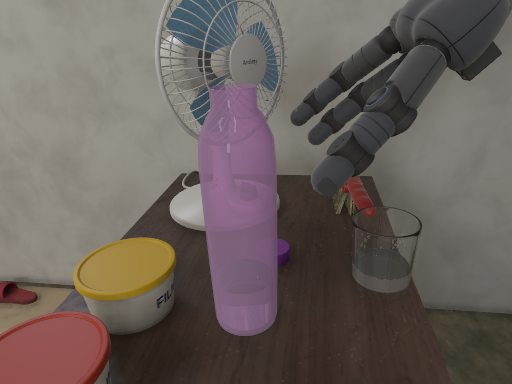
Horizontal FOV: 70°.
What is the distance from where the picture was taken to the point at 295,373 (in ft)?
1.171

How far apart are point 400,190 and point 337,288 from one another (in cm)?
97.9

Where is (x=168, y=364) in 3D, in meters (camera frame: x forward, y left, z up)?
(0.372, 0.089, -0.176)

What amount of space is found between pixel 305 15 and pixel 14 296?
170.6cm

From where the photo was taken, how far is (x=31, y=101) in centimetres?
141.2

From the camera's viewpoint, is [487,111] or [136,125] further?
[136,125]

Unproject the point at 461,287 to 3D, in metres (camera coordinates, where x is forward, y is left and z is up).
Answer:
(1.469, -0.825, -0.384)

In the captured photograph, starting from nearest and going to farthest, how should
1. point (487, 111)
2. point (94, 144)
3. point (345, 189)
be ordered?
point (345, 189), point (487, 111), point (94, 144)

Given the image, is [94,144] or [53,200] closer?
[94,144]

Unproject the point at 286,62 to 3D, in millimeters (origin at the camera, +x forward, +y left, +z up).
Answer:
(1222, -102, 433)

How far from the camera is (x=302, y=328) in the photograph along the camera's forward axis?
1.346 feet

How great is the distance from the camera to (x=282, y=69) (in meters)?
0.671

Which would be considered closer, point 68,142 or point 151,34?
point 151,34

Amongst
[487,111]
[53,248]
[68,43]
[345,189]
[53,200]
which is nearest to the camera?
[345,189]

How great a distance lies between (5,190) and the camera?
5.248 ft

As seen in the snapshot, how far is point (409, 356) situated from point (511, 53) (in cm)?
114.0

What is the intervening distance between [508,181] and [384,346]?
117.9cm

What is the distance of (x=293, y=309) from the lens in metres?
0.439

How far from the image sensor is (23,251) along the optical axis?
172.7 centimetres

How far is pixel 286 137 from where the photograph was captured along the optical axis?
4.346ft

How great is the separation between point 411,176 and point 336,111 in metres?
1.027

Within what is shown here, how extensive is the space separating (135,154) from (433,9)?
132.1 centimetres

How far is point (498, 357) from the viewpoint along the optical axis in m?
1.294
